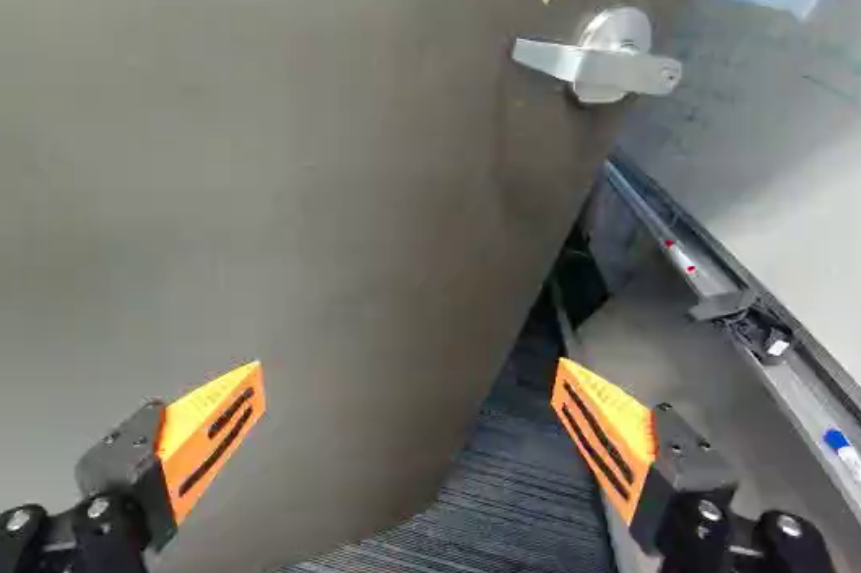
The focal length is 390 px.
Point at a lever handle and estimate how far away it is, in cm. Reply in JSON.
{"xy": [614, 60], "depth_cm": 30.3}
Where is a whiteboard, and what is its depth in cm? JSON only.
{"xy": [816, 70], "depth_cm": 67.0}
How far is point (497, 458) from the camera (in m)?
1.129
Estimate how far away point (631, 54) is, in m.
0.305
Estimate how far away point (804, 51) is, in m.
0.703
